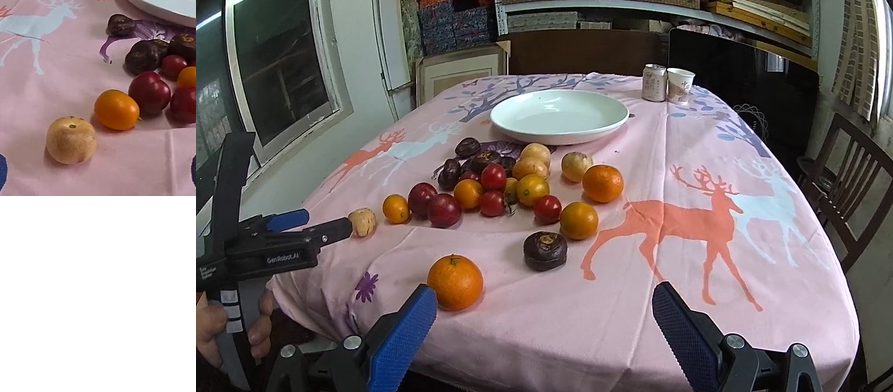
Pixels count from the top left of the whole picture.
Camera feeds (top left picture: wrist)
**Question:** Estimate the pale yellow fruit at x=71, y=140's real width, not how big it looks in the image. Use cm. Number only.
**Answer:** 3.9

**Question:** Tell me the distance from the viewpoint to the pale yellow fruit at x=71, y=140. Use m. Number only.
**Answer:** 0.162

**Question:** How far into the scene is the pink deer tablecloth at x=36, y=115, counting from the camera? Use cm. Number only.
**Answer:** 20.8

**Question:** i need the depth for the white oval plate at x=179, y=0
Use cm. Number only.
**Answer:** 44.5

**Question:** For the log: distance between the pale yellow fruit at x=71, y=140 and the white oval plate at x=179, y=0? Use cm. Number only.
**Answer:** 41.9

